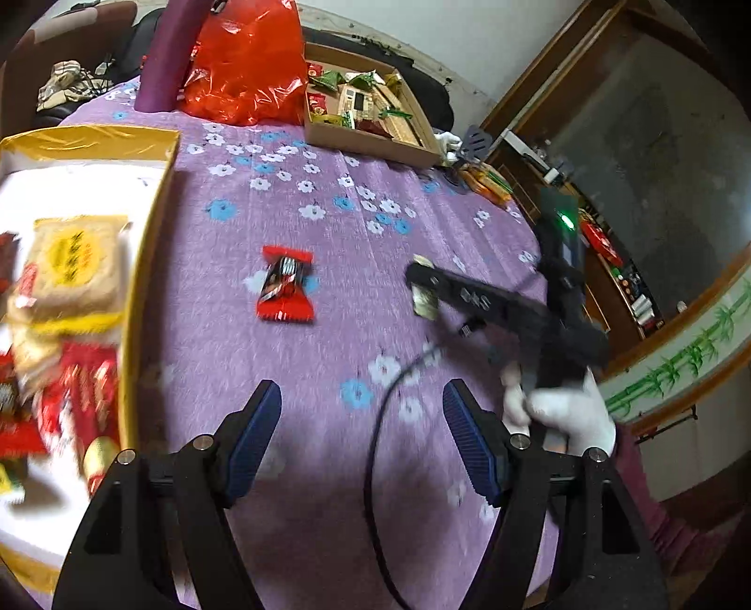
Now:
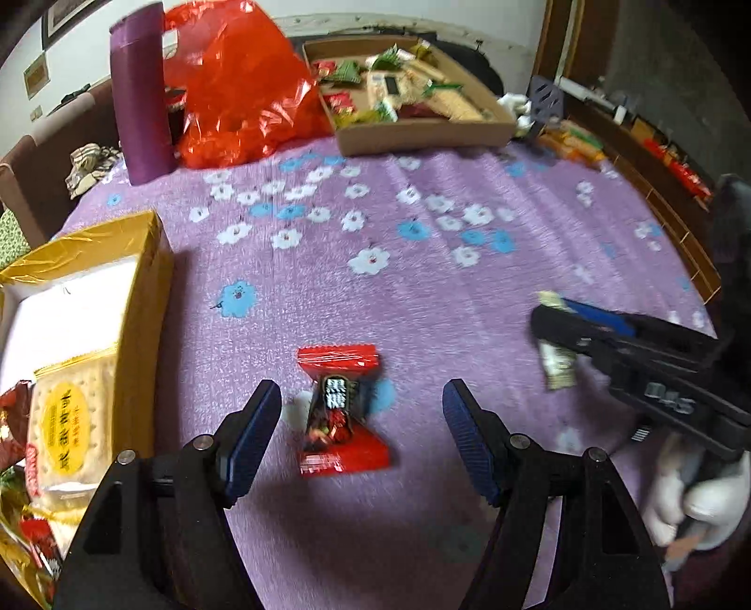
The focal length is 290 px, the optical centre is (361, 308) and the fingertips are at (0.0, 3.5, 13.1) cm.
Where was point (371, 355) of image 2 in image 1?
[309, 257]
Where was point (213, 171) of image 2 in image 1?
[208, 122]
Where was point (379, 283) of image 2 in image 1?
[316, 226]
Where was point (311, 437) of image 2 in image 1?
[268, 290]
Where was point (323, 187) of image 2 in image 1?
[289, 159]
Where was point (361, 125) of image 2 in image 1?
[328, 124]
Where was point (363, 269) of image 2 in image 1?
[307, 215]
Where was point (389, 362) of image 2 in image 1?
[316, 268]
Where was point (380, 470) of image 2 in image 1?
[305, 325]
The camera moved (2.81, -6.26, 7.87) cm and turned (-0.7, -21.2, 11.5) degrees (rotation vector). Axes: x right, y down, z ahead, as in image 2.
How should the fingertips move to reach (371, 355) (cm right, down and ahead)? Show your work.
Match in image 1: (309, 257)
Lens distortion: small
Corrected for the turn = (309, 257) rotated by (0.7, 21.2, -11.5) degrees = (407, 254)
Parallax in y = 254 - 355 = -101 px
Pixels from centre = 254 - 308 = -54 px
Depth = (focal length × move down - pixels from centre × move ahead) / parallax = (290 × (-6.26) - (-54) × 7.87) / (-101) = (-1815.4 - (-424.98)) / (-101) = -1390.42 / (-101) = 13.8 cm
Right of the camera = (x - centre x) × depth / focal length = (371 - 361) × 13.8 / 290 = 0.5 cm
Down from the camera = (y - centre y) × depth / focal length = (355 - 308) × 13.8 / 290 = 2.2 cm
Offset = (right, down, depth) - fingertips = (0.5, 2.2, 13.8) - (0.0, 3.5, 13.1) = (0.5, -1.3, 0.7) cm
Between the fingers? maybe
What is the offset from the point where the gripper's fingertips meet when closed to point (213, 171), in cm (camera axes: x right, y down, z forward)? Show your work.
Match in image 1: (208, 122)
Lens distortion: too large to triangulate
Depth by eye ≈ 23.9 cm
Right of the camera ≈ -14.8 cm
Down from the camera ≈ -13.6 cm
Offset = (right, down, depth) - fingertips = (-14.8, -13.6, 23.9) - (0.0, 3.5, 13.1) = (-14.8, -17.1, 10.8) cm
Between the fingers? no
